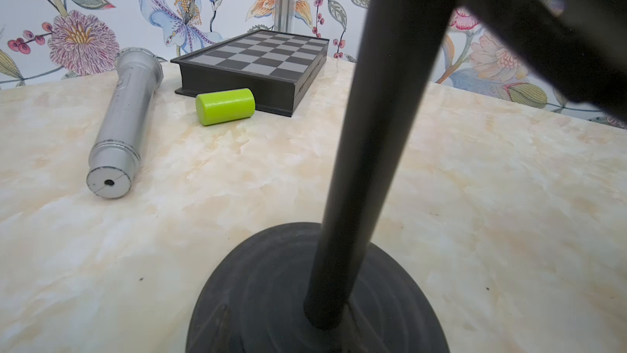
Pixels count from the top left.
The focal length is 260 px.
### If the black pole at (411, 7) stays put and the green cylinder at (225, 106) is nudged so they touch, which way is the green cylinder at (225, 106) nudged, left or right, as the camera sees it?
(A) left
(B) right
B

### After a quarter turn counterclockwise, is the green cylinder at (225, 106) above or below the black pole at (411, 7)?
(A) below
(B) above
A

### If you set aside whichever of the black pole at (411, 7) and the green cylinder at (225, 106) is farther from the camera, is the green cylinder at (225, 106) what remains?
(A) yes
(B) no
B

